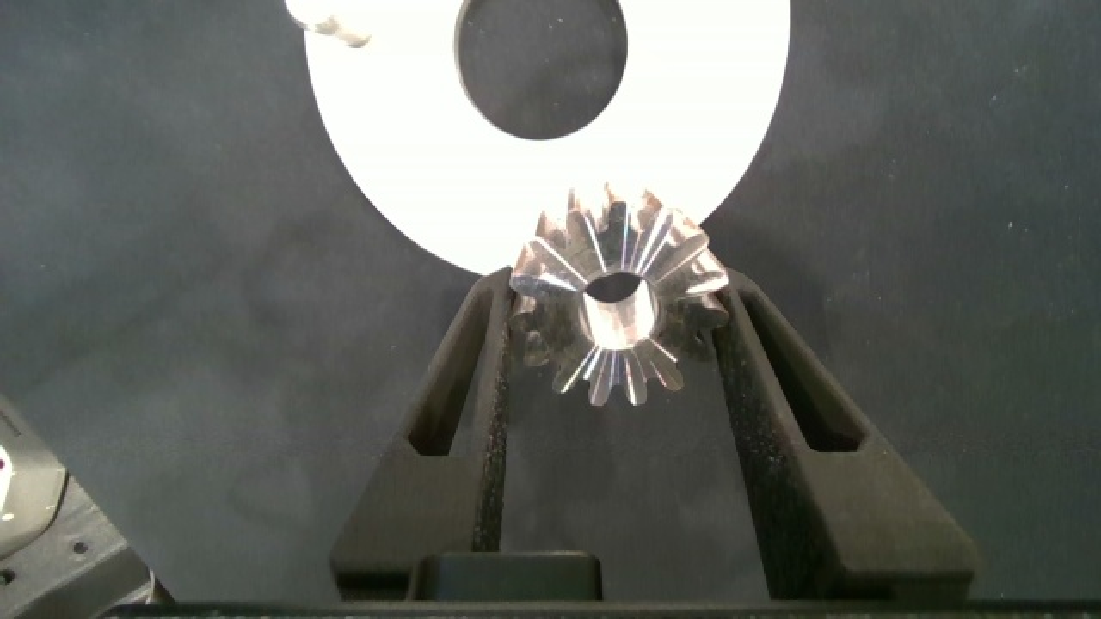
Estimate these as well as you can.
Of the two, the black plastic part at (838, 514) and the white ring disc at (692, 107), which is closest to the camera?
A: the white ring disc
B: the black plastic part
B

